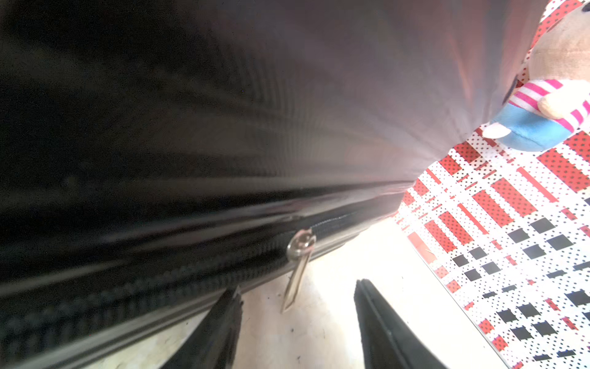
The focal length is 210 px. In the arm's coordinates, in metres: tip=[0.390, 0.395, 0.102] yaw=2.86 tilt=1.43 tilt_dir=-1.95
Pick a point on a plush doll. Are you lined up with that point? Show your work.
Plush doll: pixel (533, 135)
Spot straight below the gripper: (225, 353)
Gap right in the image ≈ 0.248 m
Gap up in the image ≈ 0.194 m
Image right, in the arm's axes = (cos(yaw), sin(yaw)) = (cos(2.86), sin(2.86)) = (-0.961, 0.278)
Image up, in the arm's axes = (-sin(yaw), cos(yaw)) = (-0.278, -0.961)
Move = gap right * image right + gap up * image up = 0.248 * (-0.961, 0.278) + 0.194 * (-0.278, -0.961) = (-0.292, -0.117) m
Goal = tip + move = (0.390, 0.395) + (-0.292, -0.117) = (0.098, 0.278) m
Distance to move = sqrt((-0.292)^2 + (-0.117)^2) = 0.315 m
Lined up (within 0.02 m)? 0.315 >= 0.02, so no
